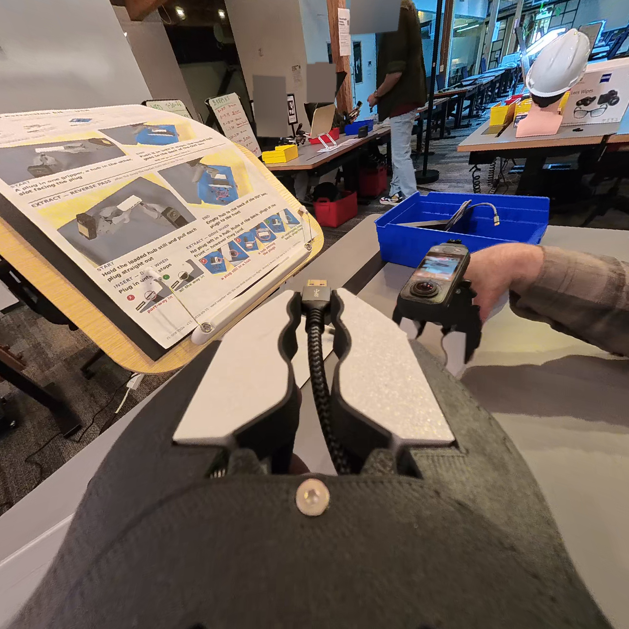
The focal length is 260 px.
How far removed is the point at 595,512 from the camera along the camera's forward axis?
249 millimetres

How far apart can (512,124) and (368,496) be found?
2418 millimetres

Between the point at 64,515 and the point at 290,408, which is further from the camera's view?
the point at 64,515

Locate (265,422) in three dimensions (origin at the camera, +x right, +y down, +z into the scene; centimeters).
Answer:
(-1.2, 2.7, 6.7)

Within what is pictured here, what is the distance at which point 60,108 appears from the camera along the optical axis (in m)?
2.970

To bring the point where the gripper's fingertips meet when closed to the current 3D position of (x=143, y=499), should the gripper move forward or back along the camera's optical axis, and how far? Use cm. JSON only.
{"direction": "back", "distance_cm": 9.0}

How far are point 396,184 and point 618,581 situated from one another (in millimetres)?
3203

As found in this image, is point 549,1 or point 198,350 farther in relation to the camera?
point 549,1

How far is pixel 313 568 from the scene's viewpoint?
0.041m

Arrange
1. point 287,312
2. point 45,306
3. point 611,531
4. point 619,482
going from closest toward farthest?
point 287,312 < point 611,531 < point 619,482 < point 45,306

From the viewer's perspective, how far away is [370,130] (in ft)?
9.987

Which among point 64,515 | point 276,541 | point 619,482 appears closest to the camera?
point 276,541

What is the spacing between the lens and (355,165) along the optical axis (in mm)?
3145

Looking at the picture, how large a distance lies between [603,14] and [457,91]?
7.871 feet

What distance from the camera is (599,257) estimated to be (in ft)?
1.000

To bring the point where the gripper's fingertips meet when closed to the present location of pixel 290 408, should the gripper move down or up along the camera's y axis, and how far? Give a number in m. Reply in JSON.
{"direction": "down", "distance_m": 0.037}

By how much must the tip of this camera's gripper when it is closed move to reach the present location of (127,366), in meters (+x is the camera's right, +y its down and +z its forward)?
(-0.181, 0.060, 0.112)

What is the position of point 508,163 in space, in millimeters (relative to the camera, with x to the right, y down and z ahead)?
(2411, -1881, 3284)

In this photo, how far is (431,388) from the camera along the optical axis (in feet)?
0.246

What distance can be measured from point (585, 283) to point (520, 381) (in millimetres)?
144

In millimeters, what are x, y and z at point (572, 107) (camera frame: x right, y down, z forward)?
(1359, -1090, 1390)

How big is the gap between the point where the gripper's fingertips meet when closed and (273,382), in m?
0.073

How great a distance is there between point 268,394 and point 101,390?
205.0 cm

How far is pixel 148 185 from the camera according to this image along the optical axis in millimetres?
326

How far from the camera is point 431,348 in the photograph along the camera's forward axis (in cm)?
42.9

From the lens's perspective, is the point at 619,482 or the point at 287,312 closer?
the point at 287,312

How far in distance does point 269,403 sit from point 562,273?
37.8cm
